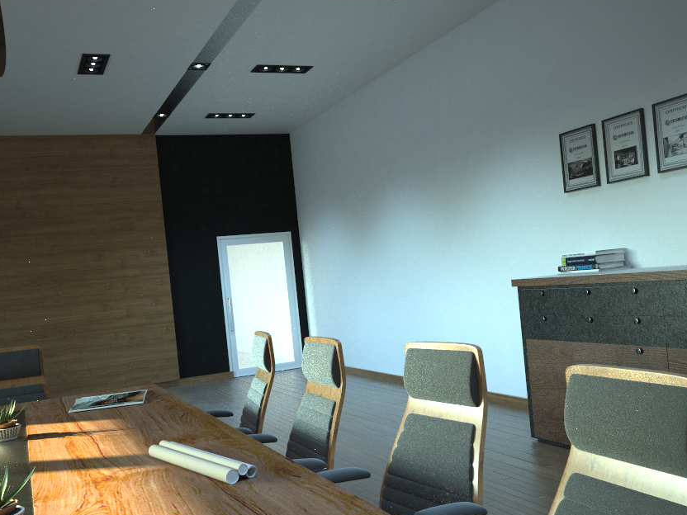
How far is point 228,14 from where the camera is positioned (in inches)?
251

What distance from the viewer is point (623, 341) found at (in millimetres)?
4642

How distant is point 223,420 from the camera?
24.8 feet

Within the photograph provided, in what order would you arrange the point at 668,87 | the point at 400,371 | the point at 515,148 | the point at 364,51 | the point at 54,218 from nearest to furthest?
1. the point at 668,87
2. the point at 515,148
3. the point at 364,51
4. the point at 400,371
5. the point at 54,218

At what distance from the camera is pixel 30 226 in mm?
9929

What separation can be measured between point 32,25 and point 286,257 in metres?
5.97

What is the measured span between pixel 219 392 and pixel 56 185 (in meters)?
3.67

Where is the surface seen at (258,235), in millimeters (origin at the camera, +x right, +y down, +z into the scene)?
(-1315, -338, 11357)

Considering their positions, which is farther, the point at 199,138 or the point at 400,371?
the point at 199,138

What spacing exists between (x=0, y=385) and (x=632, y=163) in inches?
184

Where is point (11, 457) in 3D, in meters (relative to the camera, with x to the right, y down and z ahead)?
(-1.32, 0.79, 2.84)

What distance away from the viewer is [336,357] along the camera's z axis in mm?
3073

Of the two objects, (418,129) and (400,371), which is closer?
(418,129)

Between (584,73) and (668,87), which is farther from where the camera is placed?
(584,73)

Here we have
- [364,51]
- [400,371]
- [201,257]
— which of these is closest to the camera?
[364,51]

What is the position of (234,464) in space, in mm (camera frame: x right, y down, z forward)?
(-331, 630, 2195)

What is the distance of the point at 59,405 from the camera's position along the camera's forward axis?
164 inches

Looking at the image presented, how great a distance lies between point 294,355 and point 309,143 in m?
3.30

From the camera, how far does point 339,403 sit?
3037 millimetres

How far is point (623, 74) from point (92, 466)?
463cm

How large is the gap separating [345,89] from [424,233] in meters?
2.34

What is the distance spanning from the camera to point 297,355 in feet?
37.8

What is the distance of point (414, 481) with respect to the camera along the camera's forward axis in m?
2.52
